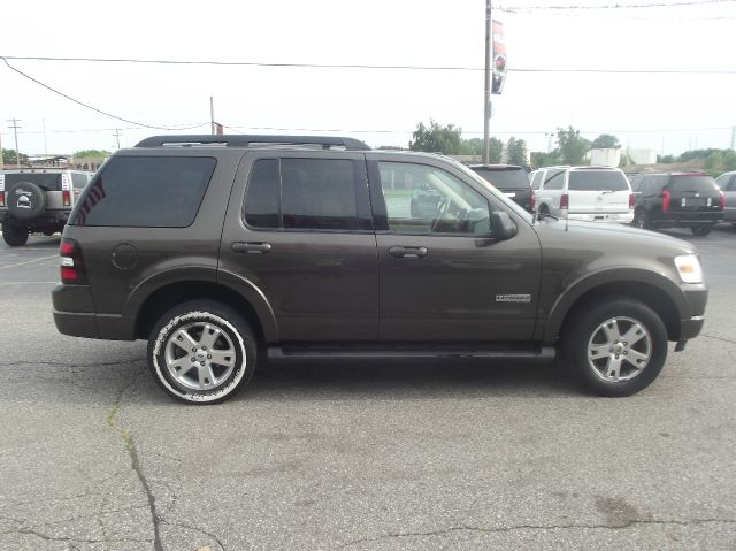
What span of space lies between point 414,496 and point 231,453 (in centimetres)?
120

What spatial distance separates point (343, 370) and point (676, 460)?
8.78 ft

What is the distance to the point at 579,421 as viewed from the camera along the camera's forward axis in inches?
166

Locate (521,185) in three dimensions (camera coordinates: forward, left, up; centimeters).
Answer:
(1395, -346, 202)

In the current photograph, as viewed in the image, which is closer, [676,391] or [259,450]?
[259,450]

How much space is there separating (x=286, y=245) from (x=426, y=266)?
1012 mm

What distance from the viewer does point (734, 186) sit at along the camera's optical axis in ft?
57.3

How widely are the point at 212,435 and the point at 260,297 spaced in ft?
3.34

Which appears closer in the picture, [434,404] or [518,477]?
[518,477]

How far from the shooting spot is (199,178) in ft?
15.0

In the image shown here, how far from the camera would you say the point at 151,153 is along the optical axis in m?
4.61

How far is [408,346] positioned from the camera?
465 centimetres

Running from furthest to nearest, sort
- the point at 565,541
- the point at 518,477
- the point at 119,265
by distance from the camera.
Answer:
the point at 119,265 → the point at 518,477 → the point at 565,541

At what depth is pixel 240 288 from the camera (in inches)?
176

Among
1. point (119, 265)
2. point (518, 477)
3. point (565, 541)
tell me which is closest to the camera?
point (565, 541)

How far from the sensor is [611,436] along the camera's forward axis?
13.0ft

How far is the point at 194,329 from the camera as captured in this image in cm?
457

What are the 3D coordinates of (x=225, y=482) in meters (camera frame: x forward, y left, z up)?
(3.40, 0.78, -1.14)

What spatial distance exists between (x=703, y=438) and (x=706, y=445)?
11 centimetres

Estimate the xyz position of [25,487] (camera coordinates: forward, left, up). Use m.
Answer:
(3.34, 1.85, -1.14)

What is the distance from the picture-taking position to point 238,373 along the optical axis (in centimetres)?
455

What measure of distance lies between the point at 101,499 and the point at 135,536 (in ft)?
1.44
